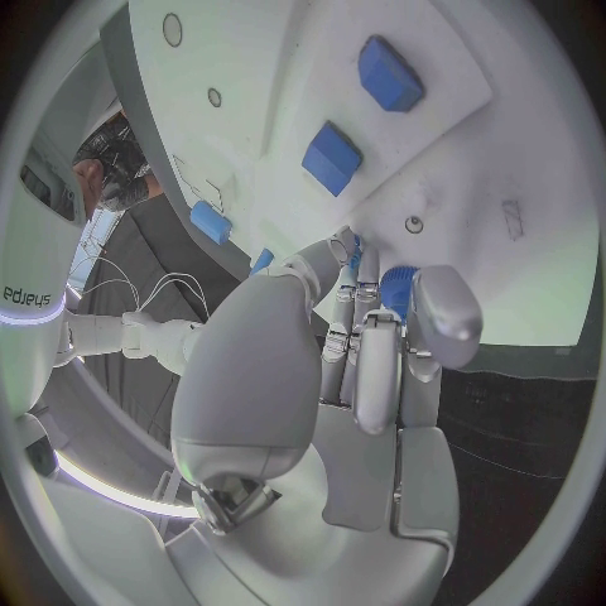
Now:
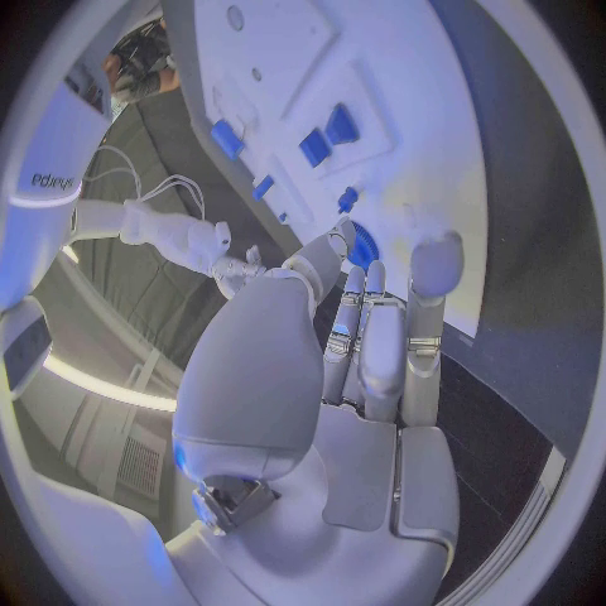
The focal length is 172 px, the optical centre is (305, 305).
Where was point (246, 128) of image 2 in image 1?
[223, 194]
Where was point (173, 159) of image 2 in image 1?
[174, 263]
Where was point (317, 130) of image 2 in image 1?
[330, 124]
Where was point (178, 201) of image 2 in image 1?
[184, 304]
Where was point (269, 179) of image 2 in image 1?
[267, 253]
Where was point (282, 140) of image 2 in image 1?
[271, 189]
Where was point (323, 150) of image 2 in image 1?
[351, 154]
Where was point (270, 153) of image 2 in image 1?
[261, 218]
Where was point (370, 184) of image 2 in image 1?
[440, 193]
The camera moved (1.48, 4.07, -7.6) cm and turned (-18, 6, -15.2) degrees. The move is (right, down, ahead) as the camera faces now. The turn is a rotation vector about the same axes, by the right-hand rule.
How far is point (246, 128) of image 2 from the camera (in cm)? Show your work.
In image 1: (223, 194)
Lens distortion: too large to triangulate
Depth ≈ 17.6 cm
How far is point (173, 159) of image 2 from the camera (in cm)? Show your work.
In image 1: (174, 263)
Lens distortion: too large to triangulate
Depth ≈ 82.1 cm
